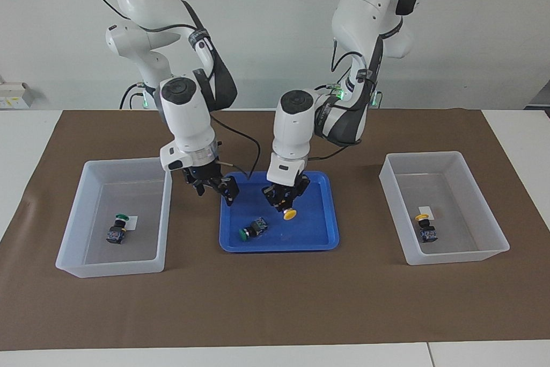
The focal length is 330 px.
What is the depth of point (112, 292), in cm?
84.3
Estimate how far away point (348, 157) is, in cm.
112.6
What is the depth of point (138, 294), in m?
0.840
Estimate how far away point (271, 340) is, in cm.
78.7
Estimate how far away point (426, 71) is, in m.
1.918
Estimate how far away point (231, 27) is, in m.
1.643
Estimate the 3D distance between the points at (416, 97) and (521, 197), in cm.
116.6
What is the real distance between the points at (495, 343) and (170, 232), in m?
0.876
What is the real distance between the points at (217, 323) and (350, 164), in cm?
64.1
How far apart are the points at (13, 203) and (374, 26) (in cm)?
111.0
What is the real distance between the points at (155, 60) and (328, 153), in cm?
70.0
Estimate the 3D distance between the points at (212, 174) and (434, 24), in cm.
154.7
